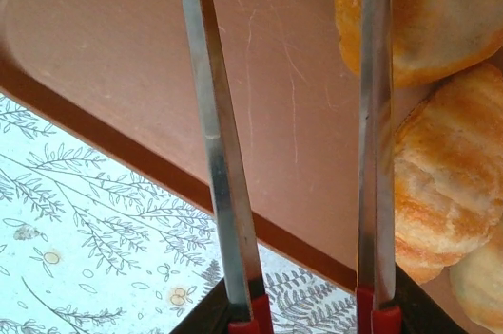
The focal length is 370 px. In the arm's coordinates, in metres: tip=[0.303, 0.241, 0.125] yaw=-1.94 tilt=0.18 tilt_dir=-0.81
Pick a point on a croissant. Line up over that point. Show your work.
Croissant: at (452, 152)
Going straight down, the gripper lands at: (294, 153)
Offset right in the image ≈ 0.070 m
Offset up in the image ≈ 0.010 m
Image right, in the arm's axes = (cos(yaw), sin(yaw)) = (cos(-1.94), sin(-1.94)) = (-0.361, -0.933)
Image up, in the arm's axes = (-sin(yaw), cos(yaw)) = (0.933, -0.361)
Move = offset right · image right + offset up · image up = 0.070 · (-0.361, -0.933) + 0.010 · (0.933, -0.361) = (-0.016, -0.069) m
Goal = tip + move = (0.303, 0.241) + (-0.016, -0.069) = (0.287, 0.172) m
Distance to move = √((-0.016)² + (-0.069)²) = 0.071 m
Lined up before the move (within 0.02 m)? 0.071 ≥ 0.02, so no
